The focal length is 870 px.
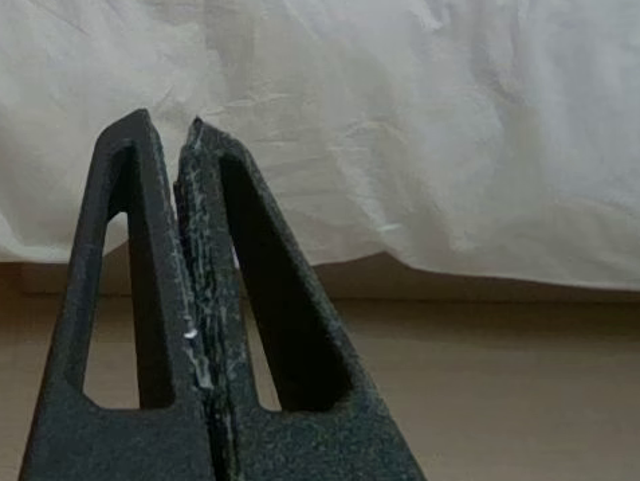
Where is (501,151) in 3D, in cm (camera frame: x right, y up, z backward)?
(18.3, 9.6, -98.4)

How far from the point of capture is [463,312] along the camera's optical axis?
130.4 centimetres

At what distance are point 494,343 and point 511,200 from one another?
1.047 ft

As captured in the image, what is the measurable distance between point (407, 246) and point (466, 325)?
11.38 inches

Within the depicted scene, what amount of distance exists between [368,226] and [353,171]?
0.254 ft

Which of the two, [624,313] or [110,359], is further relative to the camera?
[624,313]

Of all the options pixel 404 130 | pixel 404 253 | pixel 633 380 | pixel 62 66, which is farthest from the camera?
pixel 633 380

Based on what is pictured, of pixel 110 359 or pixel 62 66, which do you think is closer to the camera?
pixel 62 66

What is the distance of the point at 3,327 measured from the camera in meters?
1.132

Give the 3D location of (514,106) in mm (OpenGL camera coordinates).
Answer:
(193, 140, -965)

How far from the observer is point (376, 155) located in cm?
94.7

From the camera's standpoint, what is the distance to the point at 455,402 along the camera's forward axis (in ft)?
3.898

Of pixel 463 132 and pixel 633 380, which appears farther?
pixel 633 380

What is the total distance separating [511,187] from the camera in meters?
1.003

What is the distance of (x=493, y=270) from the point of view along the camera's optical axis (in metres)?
1.072

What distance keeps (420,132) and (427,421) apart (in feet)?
1.297

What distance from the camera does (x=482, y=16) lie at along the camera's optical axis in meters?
0.926

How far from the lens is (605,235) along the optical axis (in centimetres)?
104.8

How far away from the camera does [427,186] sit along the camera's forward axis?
981 millimetres

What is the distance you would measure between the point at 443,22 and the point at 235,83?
0.712 ft

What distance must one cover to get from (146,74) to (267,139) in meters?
0.143

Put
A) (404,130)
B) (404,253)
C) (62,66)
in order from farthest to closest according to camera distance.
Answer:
(404,253)
(404,130)
(62,66)

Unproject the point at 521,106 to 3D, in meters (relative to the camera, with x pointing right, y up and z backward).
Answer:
(0.200, 0.140, -0.966)
